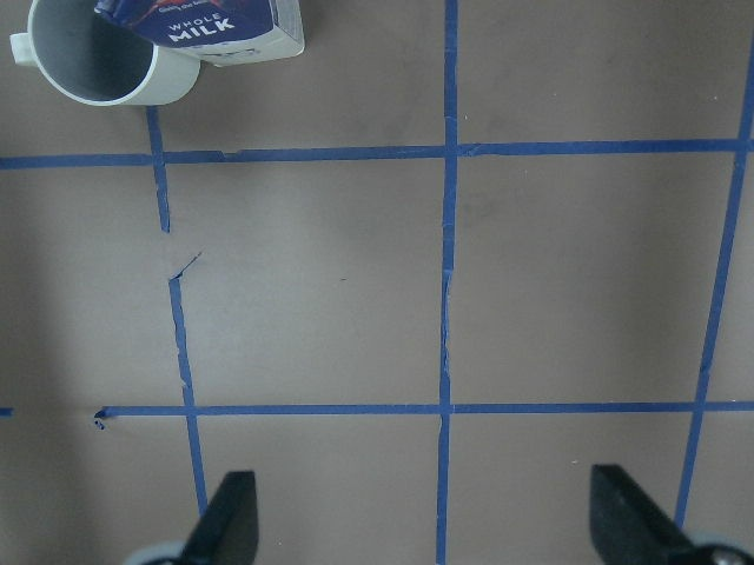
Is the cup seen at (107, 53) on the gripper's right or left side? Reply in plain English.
Aligning the TCP with the cup seen at (107, 53) requires a shift to the left.

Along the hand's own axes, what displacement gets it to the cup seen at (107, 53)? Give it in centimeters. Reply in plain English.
The hand-frame displacement from the fingertips to the cup seen at (107, 53) is 22.4 cm to the left, 21.1 cm up and 28.2 cm forward.

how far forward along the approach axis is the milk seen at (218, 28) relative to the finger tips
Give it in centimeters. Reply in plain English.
To be level with the milk seen at (218, 28), the gripper must still advance 15.9 cm.

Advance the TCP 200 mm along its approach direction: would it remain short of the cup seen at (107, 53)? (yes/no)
yes

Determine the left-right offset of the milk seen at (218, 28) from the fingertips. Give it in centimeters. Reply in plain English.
The lateral shift required before the jaws line up with the milk seen at (218, 28) is 10.2 cm to the left.

